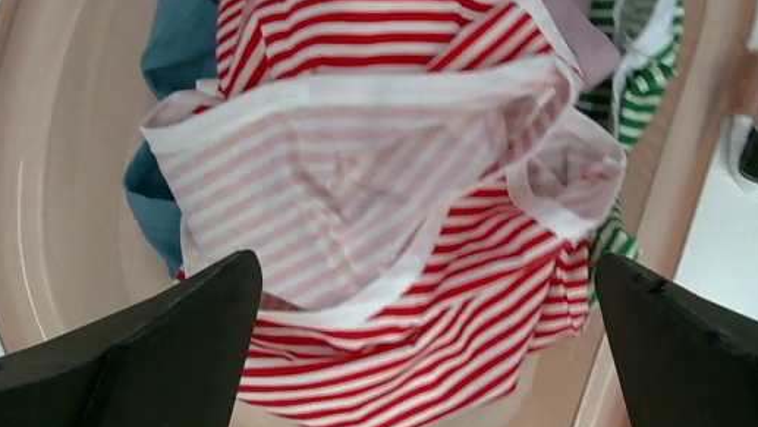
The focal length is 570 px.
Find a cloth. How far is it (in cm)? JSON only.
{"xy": [387, 140], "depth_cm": 24.7}
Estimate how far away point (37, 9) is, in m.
0.266
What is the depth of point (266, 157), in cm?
25.3
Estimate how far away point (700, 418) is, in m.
0.092
